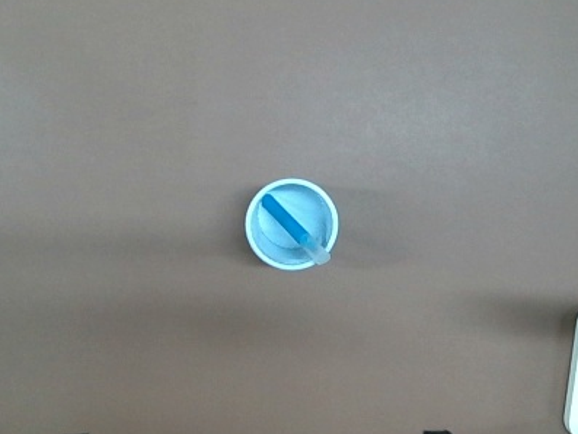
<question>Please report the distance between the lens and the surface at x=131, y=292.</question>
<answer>655 millimetres</answer>
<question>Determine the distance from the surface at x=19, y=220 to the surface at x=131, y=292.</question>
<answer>153 millimetres</answer>
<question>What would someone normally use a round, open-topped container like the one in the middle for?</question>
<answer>Holding small items or liquids</answer>
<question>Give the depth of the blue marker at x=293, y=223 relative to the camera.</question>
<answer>593 millimetres</answer>
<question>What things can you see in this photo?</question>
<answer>A pale blue round container with a blue pen-like object in it sits on a plain brownish-grey surface, with part of a white object at the right edge.</answer>
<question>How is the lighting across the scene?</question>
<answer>The lighting is soft and somewhat dim, with a faint sheen toward the upper right and blurry shadows across the surface.</answer>
